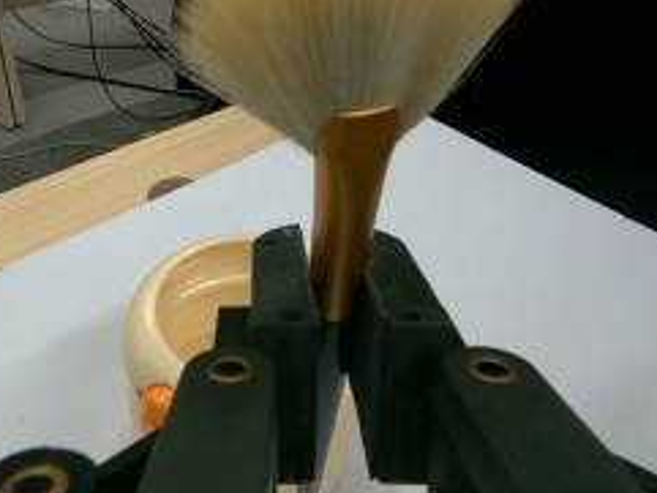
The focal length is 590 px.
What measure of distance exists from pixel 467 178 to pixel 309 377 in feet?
1.472

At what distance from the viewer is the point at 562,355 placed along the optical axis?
1.229 feet

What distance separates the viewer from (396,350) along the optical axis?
0.267ft

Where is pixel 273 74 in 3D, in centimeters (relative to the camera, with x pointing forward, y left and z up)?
(7.7, 0.7, 2.2)

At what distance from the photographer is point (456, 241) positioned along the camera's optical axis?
44.3cm

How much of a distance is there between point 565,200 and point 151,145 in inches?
14.04

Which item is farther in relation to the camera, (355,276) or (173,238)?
(173,238)

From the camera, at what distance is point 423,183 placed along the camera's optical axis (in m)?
0.491

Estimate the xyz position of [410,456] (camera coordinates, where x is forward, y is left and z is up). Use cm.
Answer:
(8.6, -1.1, -3.0)

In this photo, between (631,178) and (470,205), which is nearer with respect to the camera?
(470,205)

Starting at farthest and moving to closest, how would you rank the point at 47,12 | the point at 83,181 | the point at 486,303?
the point at 47,12 → the point at 83,181 → the point at 486,303

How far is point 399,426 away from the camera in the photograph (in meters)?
0.085

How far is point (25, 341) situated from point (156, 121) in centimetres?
152.8

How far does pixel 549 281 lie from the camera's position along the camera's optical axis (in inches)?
16.69

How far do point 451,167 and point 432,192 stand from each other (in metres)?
0.045

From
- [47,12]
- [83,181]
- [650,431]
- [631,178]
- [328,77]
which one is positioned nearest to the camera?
[328,77]

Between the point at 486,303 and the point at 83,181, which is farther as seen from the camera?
the point at 83,181

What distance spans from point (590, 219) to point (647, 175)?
45.9cm

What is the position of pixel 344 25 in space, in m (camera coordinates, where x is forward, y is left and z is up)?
(0.073, -0.002, 0.027)

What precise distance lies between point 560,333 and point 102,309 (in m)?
0.284

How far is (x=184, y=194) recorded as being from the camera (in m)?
0.438

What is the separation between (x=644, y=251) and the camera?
0.465 m

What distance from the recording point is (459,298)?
1.307 ft
